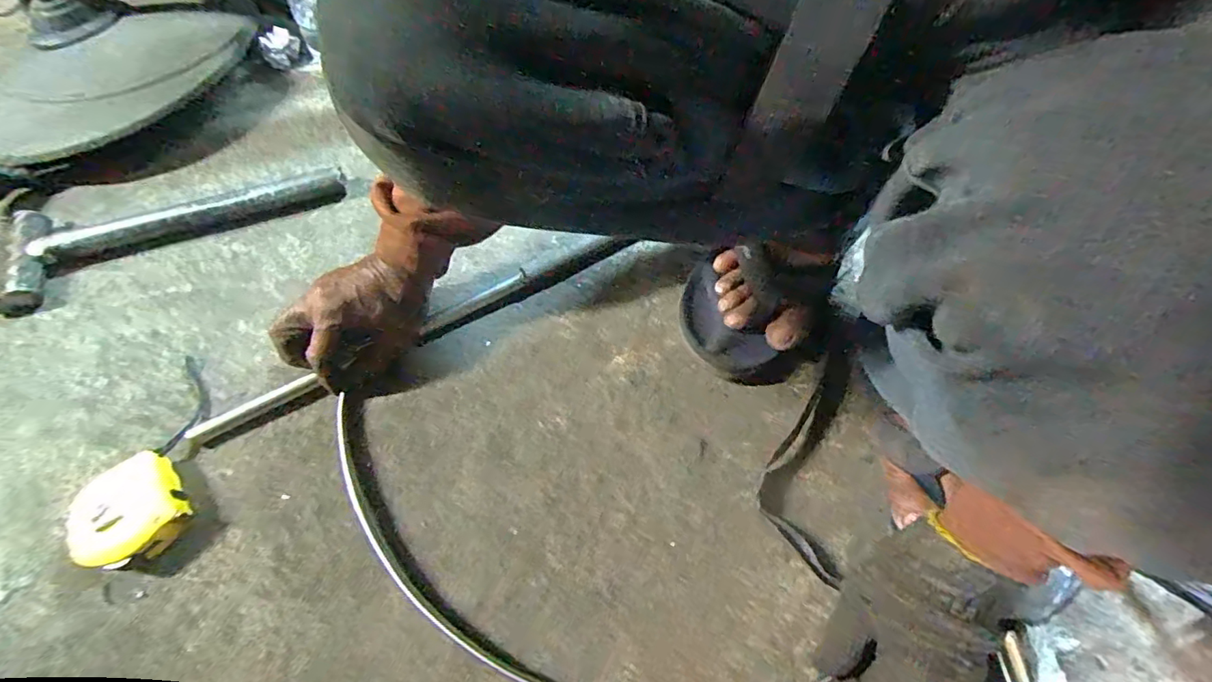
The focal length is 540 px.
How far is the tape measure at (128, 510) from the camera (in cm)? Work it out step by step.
Endpoints: (66, 548), (182, 485)
Physical span: about 9.7 cm
Span in the image = sqrt((182 - 66)^2 + (548 - 485)^2) = 132 px
Depth = focal length * physical span / span in the image = 540 * 9.7 / 132 = 39.7 cm
